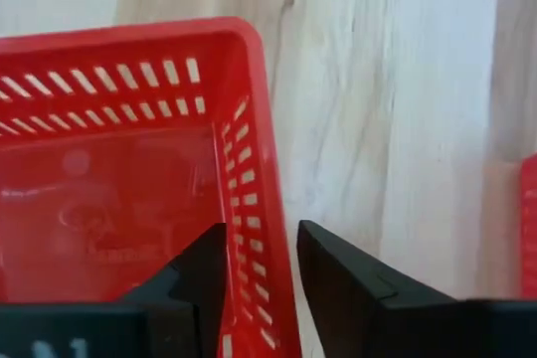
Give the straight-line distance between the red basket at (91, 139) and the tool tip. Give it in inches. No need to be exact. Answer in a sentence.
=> The gap between the jaw tips and the red basket at (91, 139) is about 3 in.
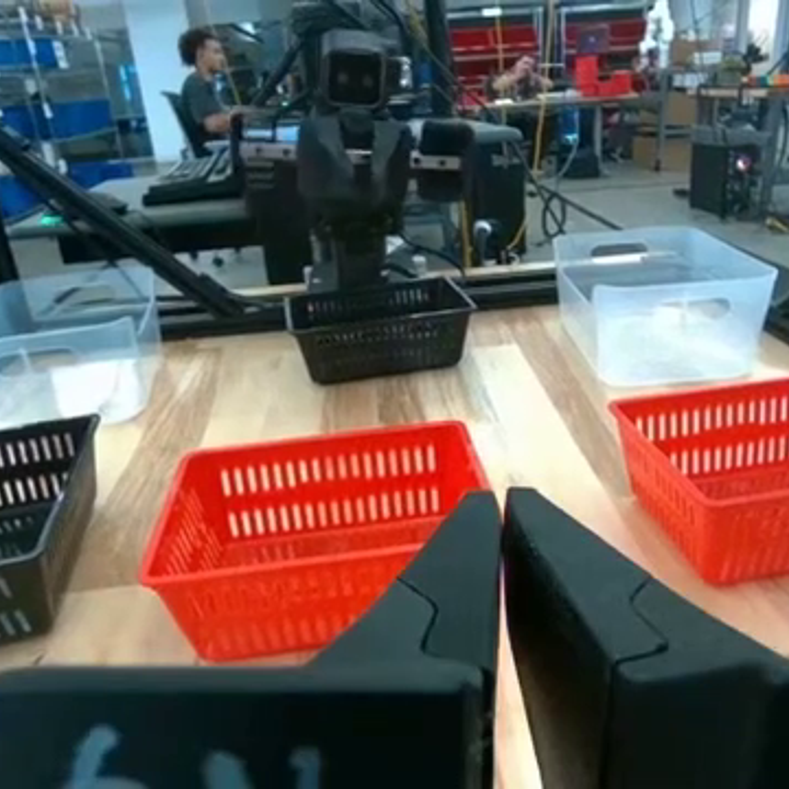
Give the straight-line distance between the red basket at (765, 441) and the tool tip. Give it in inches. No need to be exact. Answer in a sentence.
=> The gap between the jaw tips and the red basket at (765, 441) is about 14 in.
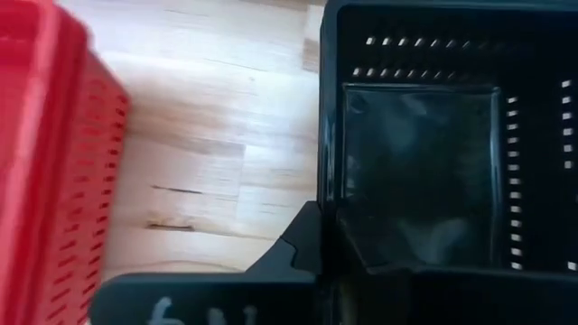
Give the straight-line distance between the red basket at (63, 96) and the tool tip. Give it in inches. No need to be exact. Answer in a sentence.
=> The gap between the jaw tips and the red basket at (63, 96) is about 4 in.
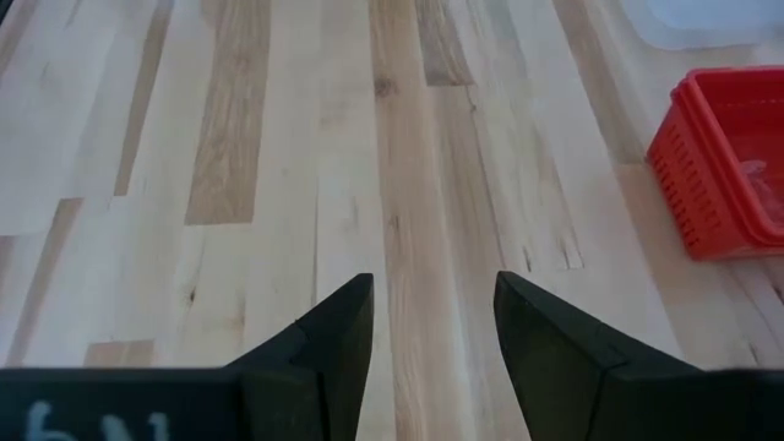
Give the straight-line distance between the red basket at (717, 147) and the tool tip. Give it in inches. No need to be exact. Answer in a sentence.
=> The gap between the jaw tips and the red basket at (717, 147) is about 8 in.
